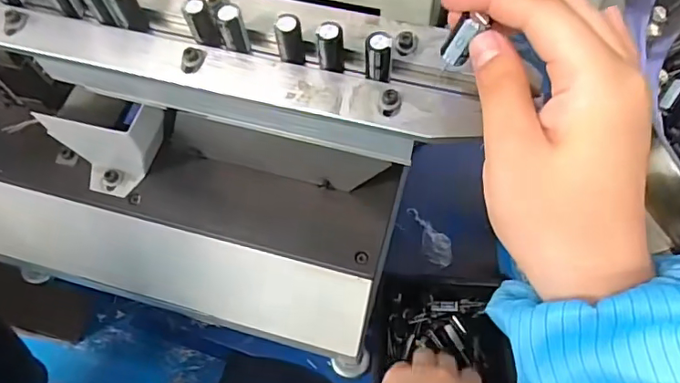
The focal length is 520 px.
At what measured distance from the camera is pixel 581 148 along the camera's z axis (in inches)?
7.10

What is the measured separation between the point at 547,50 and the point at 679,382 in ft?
0.403

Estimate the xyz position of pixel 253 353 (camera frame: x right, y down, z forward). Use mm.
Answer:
(-82, 154, 496)

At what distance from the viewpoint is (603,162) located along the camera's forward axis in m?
0.178

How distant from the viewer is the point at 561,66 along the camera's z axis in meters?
0.185

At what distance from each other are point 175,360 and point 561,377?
84.1 centimetres

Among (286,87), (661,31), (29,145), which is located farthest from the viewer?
(29,145)

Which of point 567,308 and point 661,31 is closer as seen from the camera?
point 567,308

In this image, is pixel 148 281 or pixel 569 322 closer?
pixel 569 322

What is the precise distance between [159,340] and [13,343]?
1.019ft

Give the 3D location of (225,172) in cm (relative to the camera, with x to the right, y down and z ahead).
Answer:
(-8.2, -1.3, 37.6)

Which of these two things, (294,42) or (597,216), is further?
(294,42)

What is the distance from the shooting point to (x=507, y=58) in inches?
8.05

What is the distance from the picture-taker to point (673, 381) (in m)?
0.177

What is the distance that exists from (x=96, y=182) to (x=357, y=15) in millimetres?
222

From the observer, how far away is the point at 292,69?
0.263 meters

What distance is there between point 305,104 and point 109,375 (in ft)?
2.834

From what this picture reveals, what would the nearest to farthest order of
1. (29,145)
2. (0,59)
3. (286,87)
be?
(286,87)
(0,59)
(29,145)

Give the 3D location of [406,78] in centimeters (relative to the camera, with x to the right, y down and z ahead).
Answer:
(3.3, -5.7, 26.5)

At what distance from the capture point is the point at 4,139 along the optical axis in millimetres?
388

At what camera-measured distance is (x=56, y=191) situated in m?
0.369

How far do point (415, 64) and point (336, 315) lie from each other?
0.631ft

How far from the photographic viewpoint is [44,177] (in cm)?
37.3
